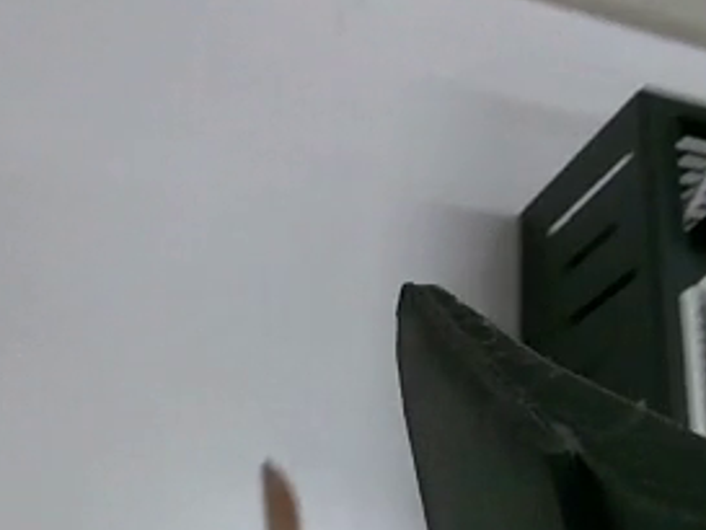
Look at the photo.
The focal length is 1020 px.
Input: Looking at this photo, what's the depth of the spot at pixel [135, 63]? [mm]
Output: 565 mm
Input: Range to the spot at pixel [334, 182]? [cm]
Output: 57.4 cm
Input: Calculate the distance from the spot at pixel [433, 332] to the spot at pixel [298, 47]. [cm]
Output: 50.2 cm
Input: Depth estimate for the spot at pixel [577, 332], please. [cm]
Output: 50.2 cm
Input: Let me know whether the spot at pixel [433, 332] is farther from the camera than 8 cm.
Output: Yes
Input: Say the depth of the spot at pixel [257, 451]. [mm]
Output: 491 mm
